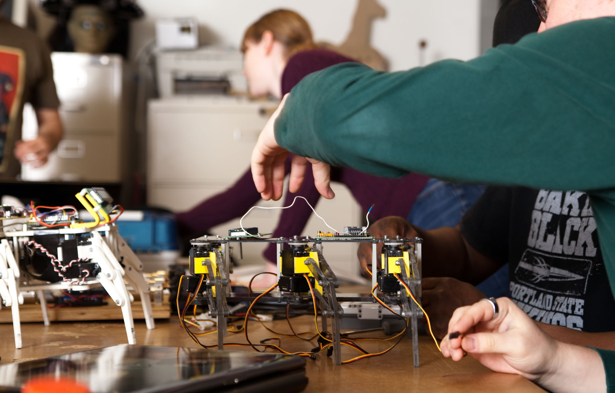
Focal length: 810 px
<question>Next: overall length of the maroon sweater.</question>
<answer>around 60 centimeters</answer>
<question>Determine whether the maroon sweater or the printer at pixel <200, 72> is closer to the camera.</question>
<answer>the maroon sweater</answer>
<question>Measure the width of the maroon sweater from the image.</question>
<answer>around 42 centimeters</answer>
